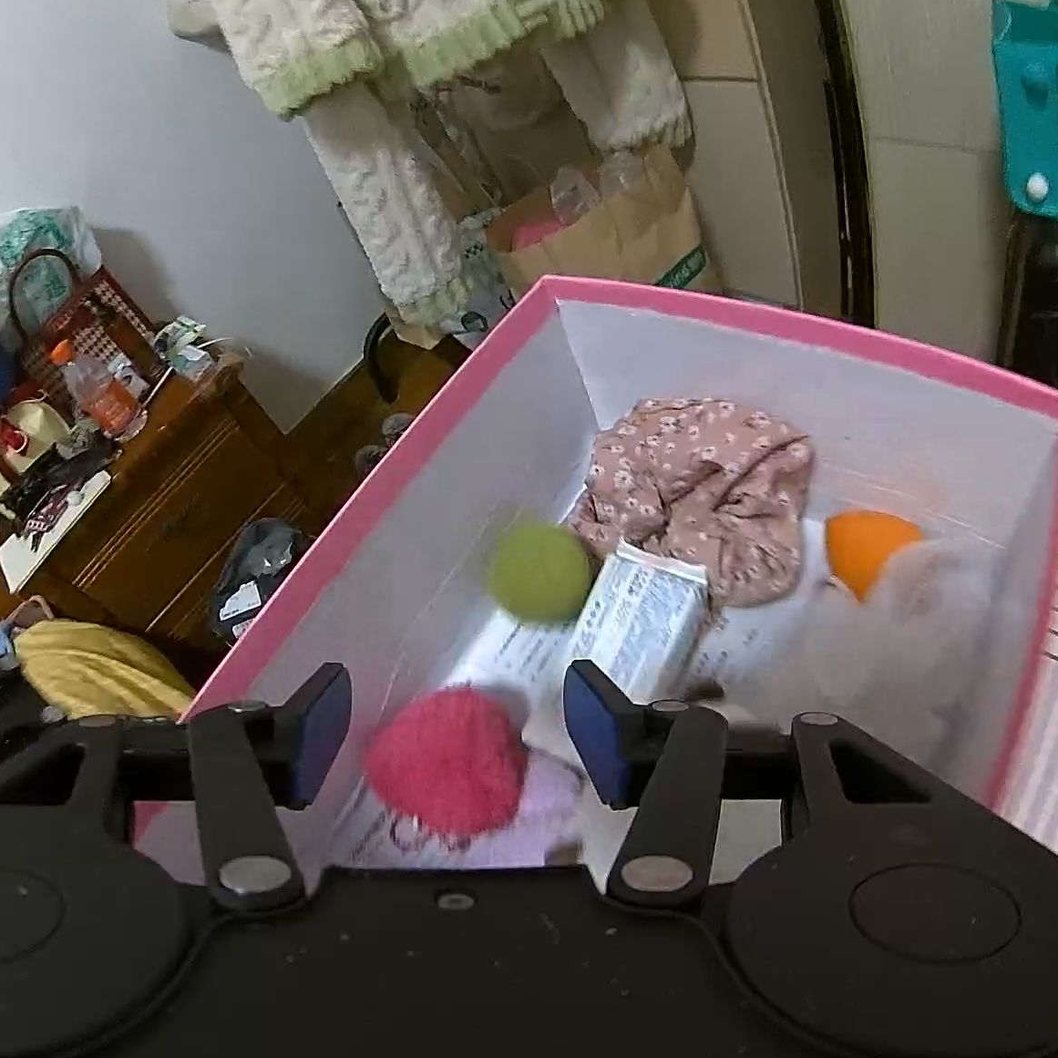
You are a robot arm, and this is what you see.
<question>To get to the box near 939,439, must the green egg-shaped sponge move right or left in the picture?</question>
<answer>Right.</answer>
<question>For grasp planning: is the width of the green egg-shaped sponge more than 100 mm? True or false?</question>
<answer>False.</answer>
